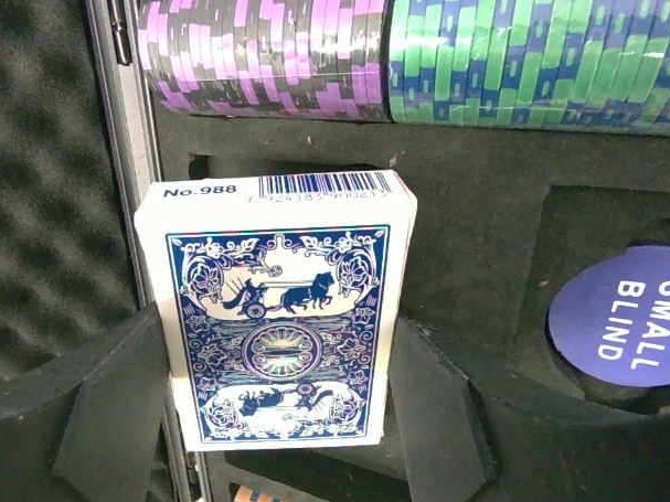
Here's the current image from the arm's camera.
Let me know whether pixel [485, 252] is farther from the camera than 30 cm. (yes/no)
no
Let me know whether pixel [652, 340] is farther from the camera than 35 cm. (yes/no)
no
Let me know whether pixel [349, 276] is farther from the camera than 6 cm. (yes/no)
yes
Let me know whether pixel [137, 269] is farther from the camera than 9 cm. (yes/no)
yes
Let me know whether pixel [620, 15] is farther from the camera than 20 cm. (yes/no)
no
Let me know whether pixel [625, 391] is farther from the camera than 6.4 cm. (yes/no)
yes
